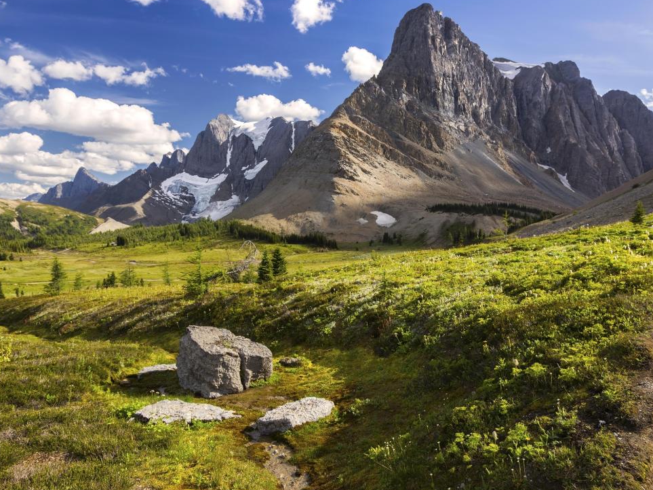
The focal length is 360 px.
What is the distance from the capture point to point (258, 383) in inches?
729

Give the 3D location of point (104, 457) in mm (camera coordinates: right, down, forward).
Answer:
(-6329, 6081, 10477)

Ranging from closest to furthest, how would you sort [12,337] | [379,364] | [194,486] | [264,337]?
[194,486] < [379,364] < [264,337] < [12,337]

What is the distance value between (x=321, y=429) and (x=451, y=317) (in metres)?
8.22

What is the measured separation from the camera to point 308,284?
3226 centimetres

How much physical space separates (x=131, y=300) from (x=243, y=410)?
108 ft

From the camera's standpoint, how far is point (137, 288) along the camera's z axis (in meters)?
57.0

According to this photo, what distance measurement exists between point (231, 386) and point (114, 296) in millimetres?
37819

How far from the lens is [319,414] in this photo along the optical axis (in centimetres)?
1435

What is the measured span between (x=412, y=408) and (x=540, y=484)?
5.74m

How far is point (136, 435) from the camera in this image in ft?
39.3

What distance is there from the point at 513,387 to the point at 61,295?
6282 cm

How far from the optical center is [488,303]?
1721 cm

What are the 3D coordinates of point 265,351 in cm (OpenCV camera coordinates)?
(-328, 573, 1956)

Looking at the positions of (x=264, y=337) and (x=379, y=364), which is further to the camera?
(x=264, y=337)

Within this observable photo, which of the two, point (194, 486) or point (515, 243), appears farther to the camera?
point (515, 243)

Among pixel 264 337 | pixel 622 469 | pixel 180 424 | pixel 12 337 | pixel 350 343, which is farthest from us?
pixel 12 337

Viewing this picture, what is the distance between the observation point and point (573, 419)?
343 inches

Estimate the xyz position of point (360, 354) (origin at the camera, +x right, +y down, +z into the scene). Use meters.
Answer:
(1.88, 6.09, 20.08)

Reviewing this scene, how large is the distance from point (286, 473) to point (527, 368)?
321 inches

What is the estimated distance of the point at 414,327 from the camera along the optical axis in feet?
63.2

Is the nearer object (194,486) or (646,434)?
(646,434)

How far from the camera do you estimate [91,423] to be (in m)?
12.6
